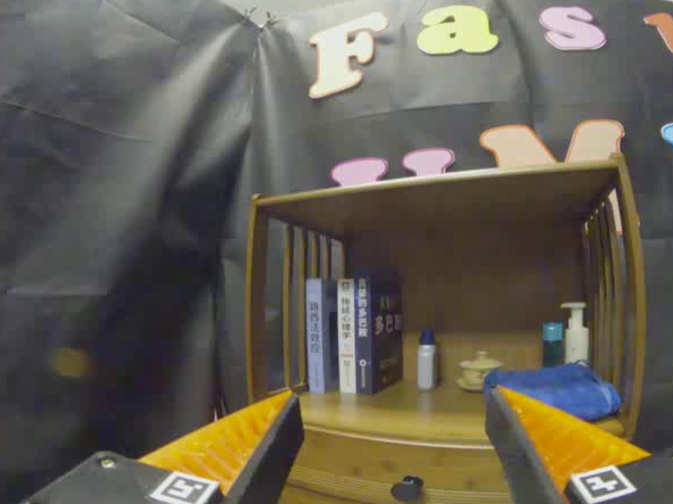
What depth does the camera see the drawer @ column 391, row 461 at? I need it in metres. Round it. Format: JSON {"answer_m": 0.42}
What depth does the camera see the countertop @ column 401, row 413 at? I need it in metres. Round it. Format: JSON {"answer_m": 0.54}
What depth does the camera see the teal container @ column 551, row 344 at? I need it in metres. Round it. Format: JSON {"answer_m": 0.60}
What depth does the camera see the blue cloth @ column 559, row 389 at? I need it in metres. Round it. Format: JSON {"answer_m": 0.43}
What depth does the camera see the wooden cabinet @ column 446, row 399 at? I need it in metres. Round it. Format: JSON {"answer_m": 0.60}
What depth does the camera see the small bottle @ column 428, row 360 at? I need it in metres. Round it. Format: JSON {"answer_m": 0.69}
